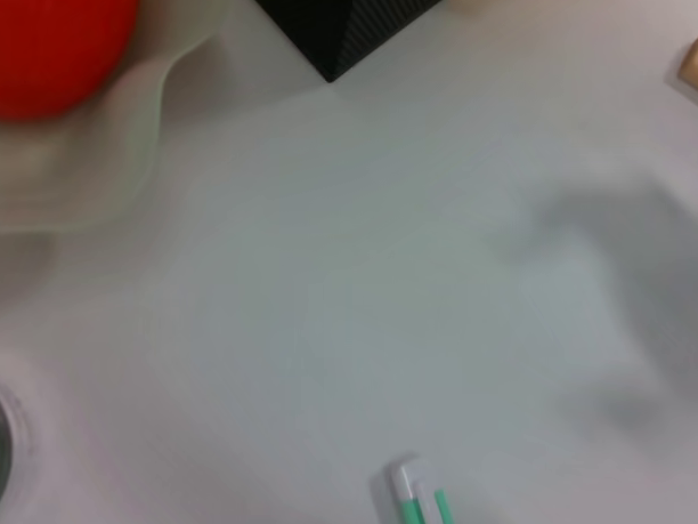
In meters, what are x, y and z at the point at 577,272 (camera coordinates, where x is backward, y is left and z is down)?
(-0.284, -0.093, 0.004)

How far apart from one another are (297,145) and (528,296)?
4.33 inches

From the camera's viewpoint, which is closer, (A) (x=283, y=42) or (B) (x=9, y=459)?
(B) (x=9, y=459)

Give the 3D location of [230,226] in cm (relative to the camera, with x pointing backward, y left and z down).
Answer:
(-26.5, 4.5, -1.4)

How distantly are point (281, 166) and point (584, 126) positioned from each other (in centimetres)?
13.2

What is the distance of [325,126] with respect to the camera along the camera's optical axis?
0.923 ft

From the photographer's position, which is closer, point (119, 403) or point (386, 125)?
point (119, 403)

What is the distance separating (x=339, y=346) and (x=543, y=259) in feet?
0.300

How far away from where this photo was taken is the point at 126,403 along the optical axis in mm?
243

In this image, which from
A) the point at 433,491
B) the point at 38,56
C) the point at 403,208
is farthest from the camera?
the point at 403,208

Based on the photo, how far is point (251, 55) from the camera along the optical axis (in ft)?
0.931

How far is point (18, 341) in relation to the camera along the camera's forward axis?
243 mm

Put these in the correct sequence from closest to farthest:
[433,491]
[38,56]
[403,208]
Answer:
[38,56] → [433,491] → [403,208]

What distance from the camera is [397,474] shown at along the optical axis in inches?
9.71

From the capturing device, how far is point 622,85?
0.309m

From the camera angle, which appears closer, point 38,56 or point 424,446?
point 38,56

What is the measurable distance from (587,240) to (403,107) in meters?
0.094

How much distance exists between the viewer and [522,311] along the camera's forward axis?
275mm

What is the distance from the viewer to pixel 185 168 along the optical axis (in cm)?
26.8

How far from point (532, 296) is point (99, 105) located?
178mm

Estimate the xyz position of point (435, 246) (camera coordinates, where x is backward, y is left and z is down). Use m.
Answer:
(-0.276, -0.034, -0.006)

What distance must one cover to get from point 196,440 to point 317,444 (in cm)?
4.3

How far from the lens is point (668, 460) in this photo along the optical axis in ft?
0.887
